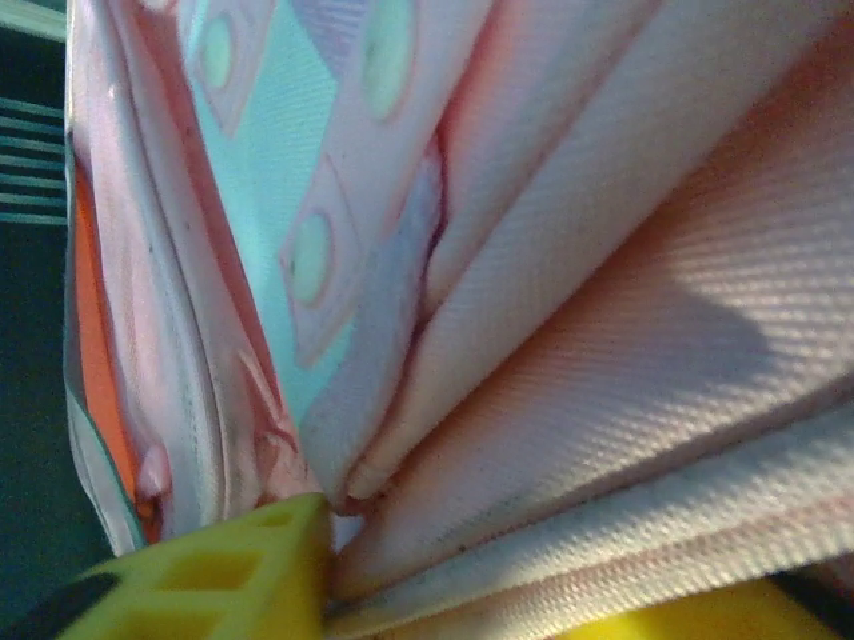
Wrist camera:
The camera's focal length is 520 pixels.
Prompt: How far left or right of the fingertips is the bag seen at column 526, row 246?
Response: Roughly 0.9 centimeters to the right for the bag seen at column 526, row 246.

Prompt: For alignment with the bag seen at column 526, row 246, how much vertical motion in the tool frame does the gripper need?
Response: Go 5.6 centimeters up.

